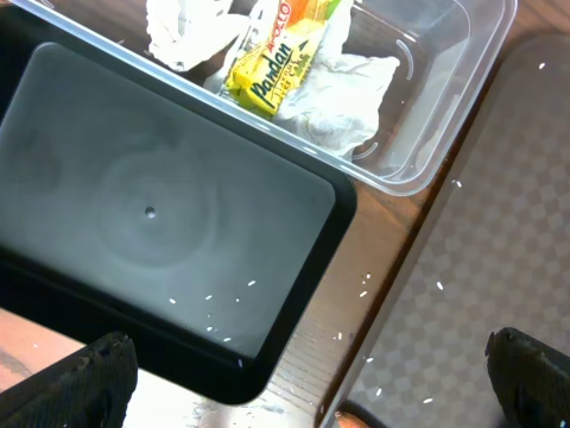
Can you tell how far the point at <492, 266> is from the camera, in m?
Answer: 0.31 m
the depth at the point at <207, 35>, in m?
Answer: 0.26 m
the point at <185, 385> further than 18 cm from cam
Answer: Yes
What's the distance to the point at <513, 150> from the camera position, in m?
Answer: 0.30 m
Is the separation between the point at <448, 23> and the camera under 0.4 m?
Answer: Yes
